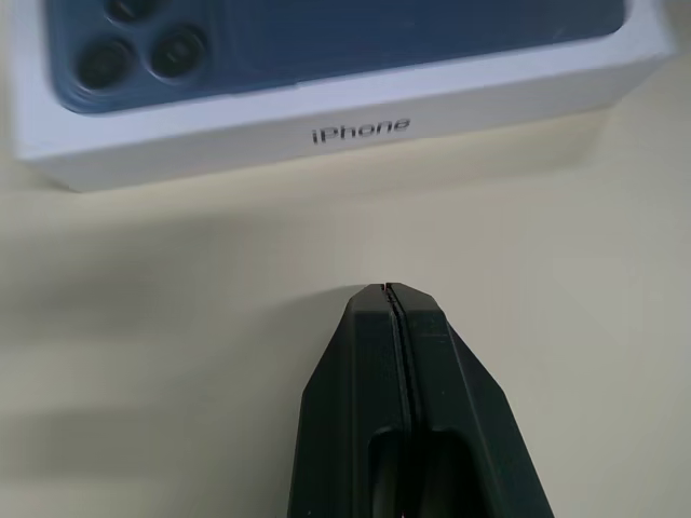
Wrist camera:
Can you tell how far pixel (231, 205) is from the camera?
11.2cm.
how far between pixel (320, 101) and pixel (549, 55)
5.5cm.
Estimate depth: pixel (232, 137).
10.1cm.
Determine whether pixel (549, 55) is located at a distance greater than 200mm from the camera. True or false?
False.
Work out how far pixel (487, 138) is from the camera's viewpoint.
11.6cm.
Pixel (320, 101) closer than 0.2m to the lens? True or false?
True.
